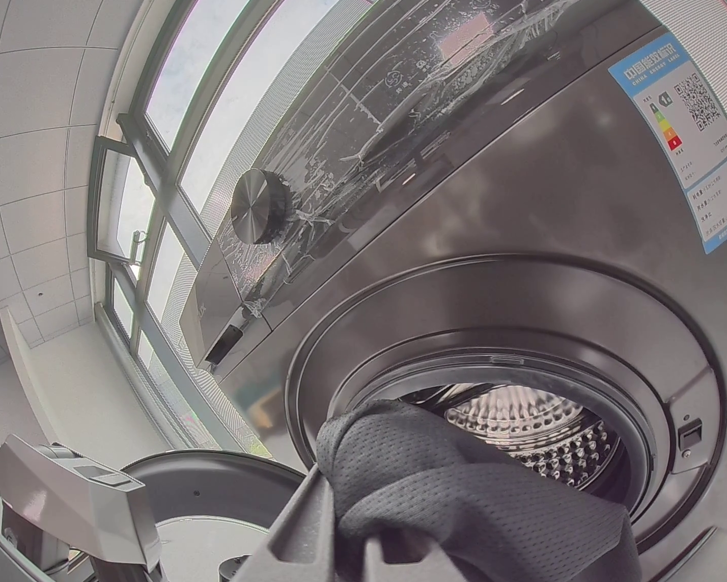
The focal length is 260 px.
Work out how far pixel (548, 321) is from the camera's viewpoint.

0.145 metres.

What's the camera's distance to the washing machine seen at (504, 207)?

0.132 metres.

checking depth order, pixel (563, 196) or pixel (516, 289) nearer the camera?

Pixel (563, 196).

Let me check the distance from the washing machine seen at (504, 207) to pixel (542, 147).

0.038 metres.

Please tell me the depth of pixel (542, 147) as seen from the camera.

0.114 metres.

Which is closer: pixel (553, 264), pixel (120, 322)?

Pixel (553, 264).

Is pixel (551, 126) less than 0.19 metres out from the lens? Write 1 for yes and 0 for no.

1

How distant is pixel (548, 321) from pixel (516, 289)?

0.030 metres.

